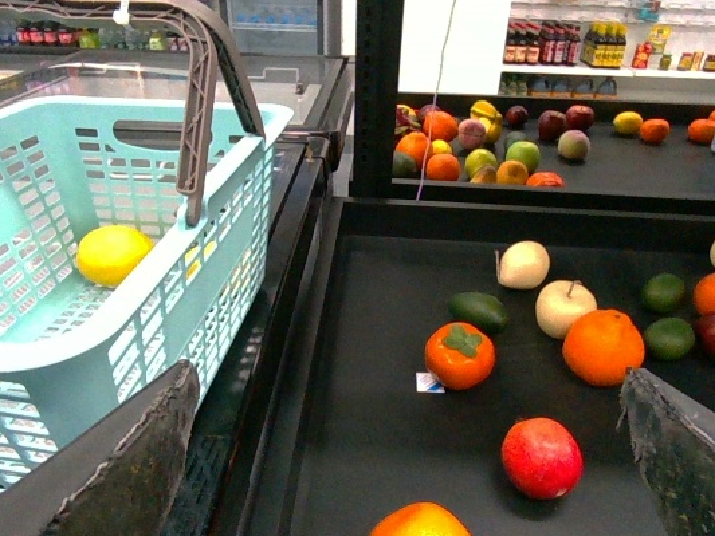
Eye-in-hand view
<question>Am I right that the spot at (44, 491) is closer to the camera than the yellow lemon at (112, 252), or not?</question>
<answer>yes</answer>
